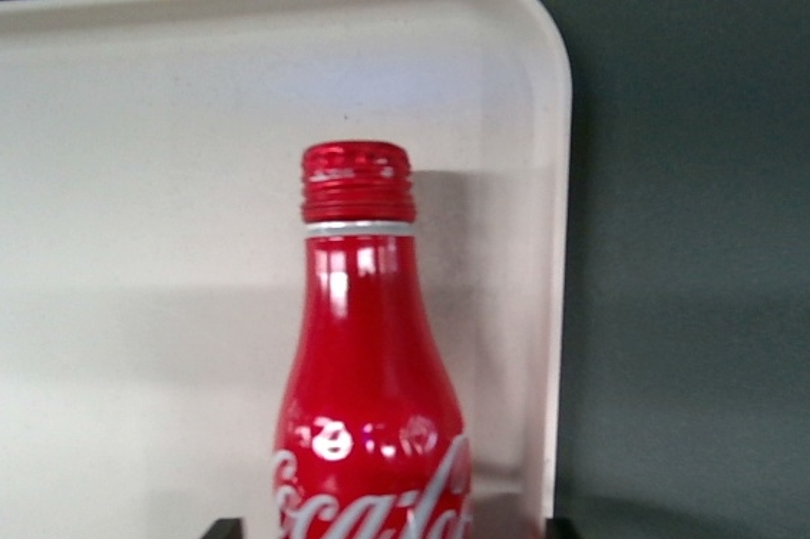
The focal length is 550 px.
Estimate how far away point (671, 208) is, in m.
0.15
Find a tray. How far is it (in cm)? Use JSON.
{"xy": [134, 134], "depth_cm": 17.9}
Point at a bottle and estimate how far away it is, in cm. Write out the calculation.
Pixel: (373, 453)
Edge pixels: (280, 416), (460, 411)
Size in the image = √((460 − 280)² + (416 − 411)²) = 180 px
Physical size ≈ 4.5 cm
Depth = focal length × physical size ÷ size in the image = 550 × 4.5 ÷ 180 = 13.8 cm
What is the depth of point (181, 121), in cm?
17.6
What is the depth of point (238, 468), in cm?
19.0
